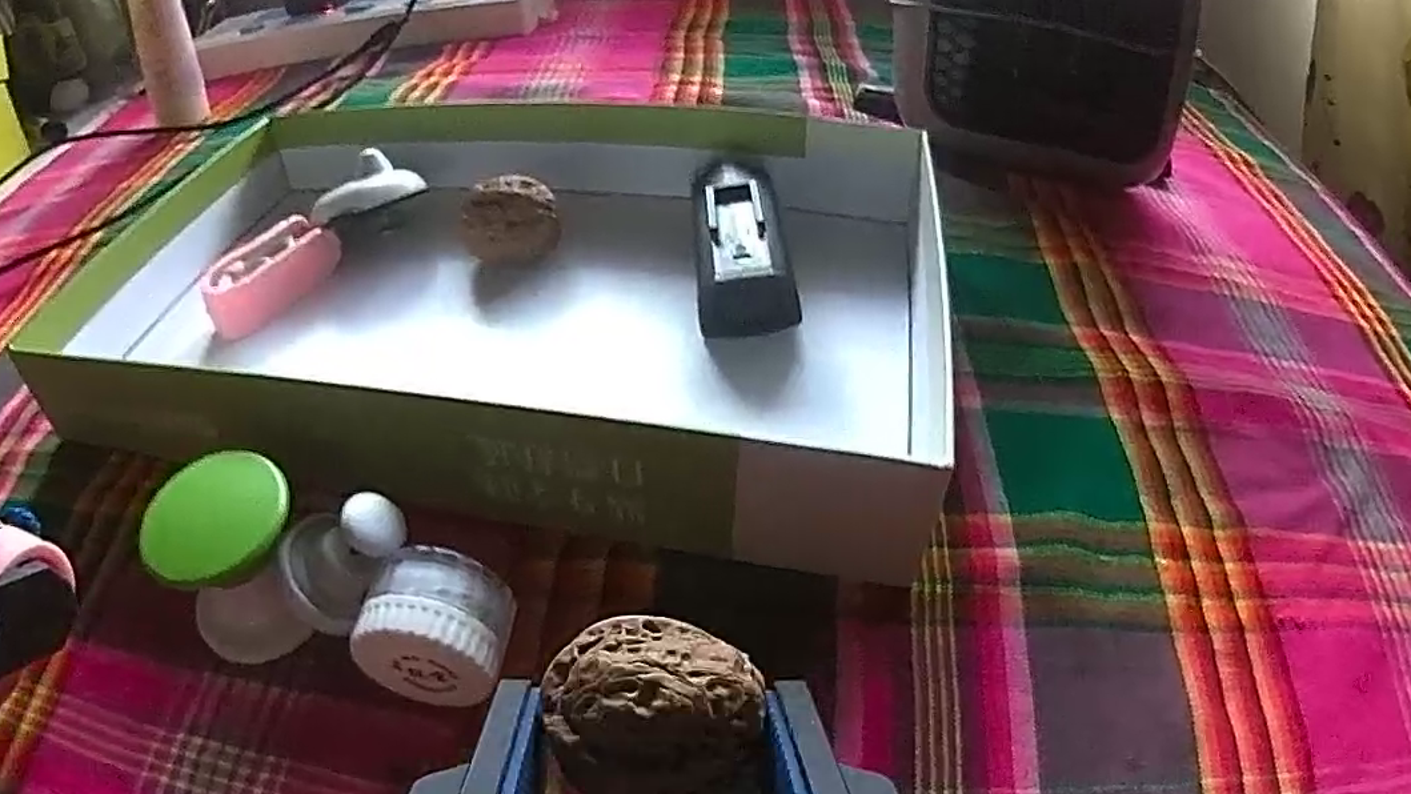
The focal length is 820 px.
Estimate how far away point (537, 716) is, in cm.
11.1
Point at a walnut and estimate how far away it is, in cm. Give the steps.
Location: (512, 216)
Opposite edges: (460, 219), (560, 219)
Size in pixels = 560 − 460 = 100 px
Actual size ≈ 2.9 cm
Depth = focal length × actual size ÷ size in pixels = 820 × 2.9 ÷ 100 = 23.8 cm
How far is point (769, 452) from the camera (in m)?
0.139
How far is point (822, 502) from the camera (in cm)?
14.5
